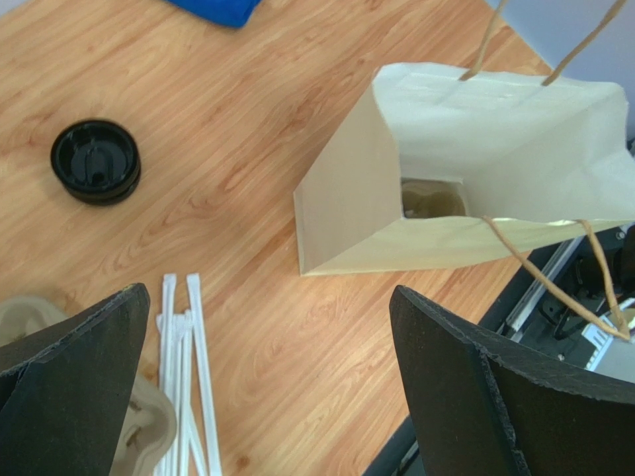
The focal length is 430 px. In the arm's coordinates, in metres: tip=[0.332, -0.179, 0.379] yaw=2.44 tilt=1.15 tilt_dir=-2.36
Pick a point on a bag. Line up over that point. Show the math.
Bag: pixel (460, 144)
Where the gripper would land: (215, 341)
Gap right in the picture ≈ 0.235 m
Gap up in the picture ≈ 0.193 m
Picture right, in the arm's axes = (cos(yaw), sin(yaw)) = (cos(2.44), sin(2.44)) = (-0.764, 0.645)
Picture up, in the arm's axes = (-sin(yaw), cos(yaw)) = (-0.645, -0.764)
Move = gap right · picture right + gap up · picture up = 0.235 · (-0.764, 0.645) + 0.193 · (-0.645, -0.764) = (-0.304, 0.004) m
Goal = tip + move = (0.332, -0.179) + (-0.304, 0.004) = (0.028, -0.175) m
Distance to move = √((-0.304)² + 0.004²) = 0.304 m
Lined up to begin with (within 0.02 m)? 0.304 ≥ 0.02, so no
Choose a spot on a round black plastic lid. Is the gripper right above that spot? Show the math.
Round black plastic lid: pixel (96, 164)
Where the gripper would land: (215, 341)
Gap right in the picture ≈ -0.140 m
Gap up in the picture ≈ 0.184 m
Picture right, in the arm's axes = (cos(yaw), sin(yaw)) = (cos(2.44), sin(2.44)) = (-0.764, 0.645)
Picture up, in the arm's axes = (-sin(yaw), cos(yaw)) = (-0.645, -0.764)
Move = gap right · picture right + gap up · picture up = -0.140 · (-0.764, 0.645) + 0.184 · (-0.645, -0.764) = (-0.012, -0.231) m
Goal = tip + move = (0.332, -0.179) + (-0.012, -0.231) = (0.320, -0.410) m
Distance to move = √((-0.012)² + (-0.231)²) = 0.231 m
Lined up (within 0.02 m)? 0.231 ≥ 0.02, so no
